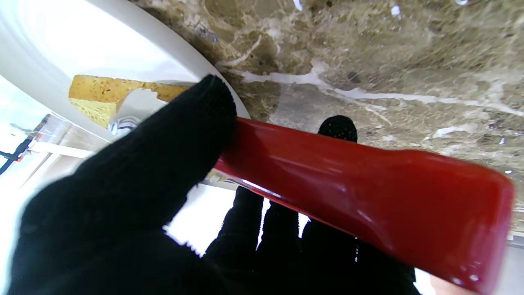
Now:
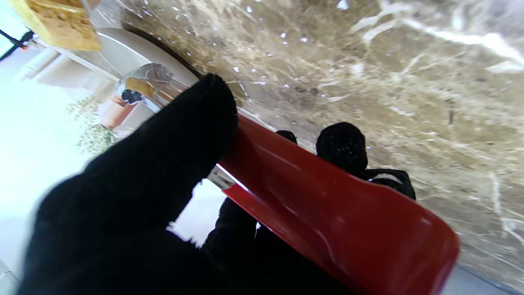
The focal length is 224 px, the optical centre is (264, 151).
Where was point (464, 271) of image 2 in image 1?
out of view
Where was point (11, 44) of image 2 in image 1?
[5, 159]
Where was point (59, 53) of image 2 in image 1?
[50, 153]
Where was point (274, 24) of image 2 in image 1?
out of view
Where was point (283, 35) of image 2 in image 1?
out of view
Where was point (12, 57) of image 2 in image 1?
[7, 170]
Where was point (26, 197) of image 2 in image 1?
out of view
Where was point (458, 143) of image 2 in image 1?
out of view
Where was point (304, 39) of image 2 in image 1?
out of view
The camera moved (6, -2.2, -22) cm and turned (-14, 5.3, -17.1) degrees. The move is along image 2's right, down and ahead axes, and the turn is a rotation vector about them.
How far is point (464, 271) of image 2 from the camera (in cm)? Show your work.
Match in image 1: out of view, so can't triangulate
Depth ≈ 51.0 cm
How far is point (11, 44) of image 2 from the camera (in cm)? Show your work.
Match in image 1: (5, 159)
Lens distortion: too large to triangulate
Depth ≈ 90.7 cm
